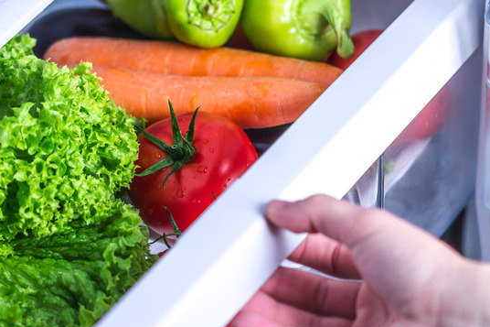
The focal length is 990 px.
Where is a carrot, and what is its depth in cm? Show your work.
Pixel: (186, 59)
Opposite edges: (48, 48), (339, 72)
Apparent size = √((339 - 48)² + (72 - 48)²) = 292 px
Real size ≈ 18.5 cm
Depth = focal length · real size / apparent size = 990 · 18.5 / 292 = 62.7 cm
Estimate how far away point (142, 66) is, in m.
0.641
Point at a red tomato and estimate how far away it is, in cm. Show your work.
Pixel: (194, 174)
Opposite edges: (140, 213), (239, 126)
Apparent size = √((239 - 140)² + (213 - 126)²) = 132 px
Real size ≈ 6.9 cm
Depth = focal length · real size / apparent size = 990 · 6.9 / 132 = 51.8 cm
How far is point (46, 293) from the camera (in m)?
0.473
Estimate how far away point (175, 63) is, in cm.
63.0
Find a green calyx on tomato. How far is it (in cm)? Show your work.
Pixel: (173, 150)
Opposite edges: (162, 187), (197, 107)
Apparent size = √((197 - 162)² + (187 - 107)²) = 87 px
Real size ≈ 4.6 cm
Depth = focal length · real size / apparent size = 990 · 4.6 / 87 = 52.3 cm
